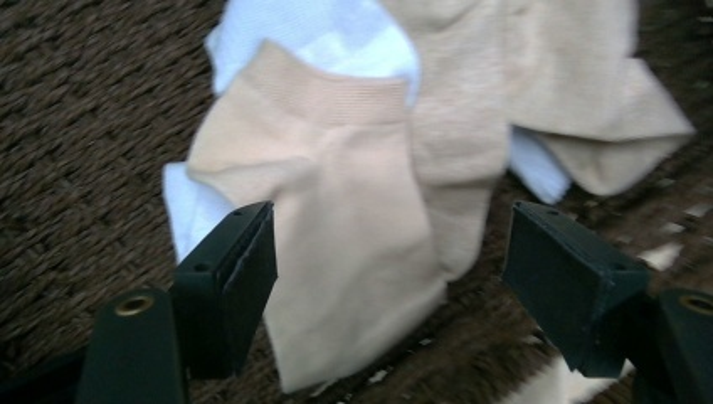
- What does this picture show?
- A gripper with two dark jaws is above a loose pile of beige and pale bluish-white socks lying on a brown, woven-looking surface.
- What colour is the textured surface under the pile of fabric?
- Mostly dark brown
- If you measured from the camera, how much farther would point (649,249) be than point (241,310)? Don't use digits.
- six centimetres
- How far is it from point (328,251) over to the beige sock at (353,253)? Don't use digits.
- one centimetre
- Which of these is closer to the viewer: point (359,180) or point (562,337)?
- point (562,337)
